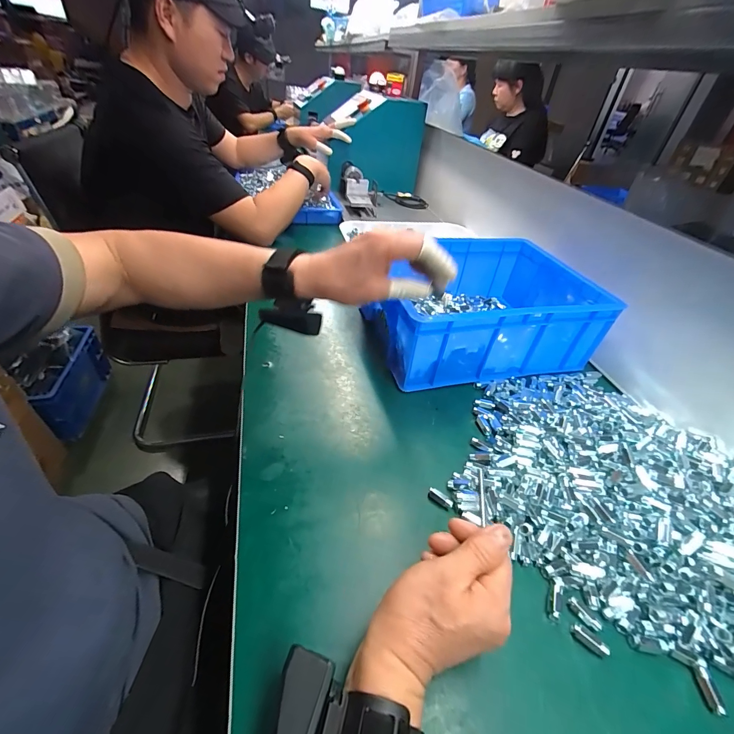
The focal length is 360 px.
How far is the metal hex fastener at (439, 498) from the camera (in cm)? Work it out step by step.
Edges: (428, 491), (453, 507)
True size ≈ 3.2 cm
Apparent size = √((453 − 428)² + (507 − 491)²) = 30 px
Depth = focal length × true size / apparent size = 360 × 3.2 / 30 = 38.4 cm
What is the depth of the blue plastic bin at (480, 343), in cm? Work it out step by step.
Edges: (377, 330), (620, 299)
True size ≈ 41.6 cm
Apparent size = √((620 − 377)² + (330 − 299)²) = 245 px
Depth = focal length × true size / apparent size = 360 × 41.6 / 245 = 61.1 cm
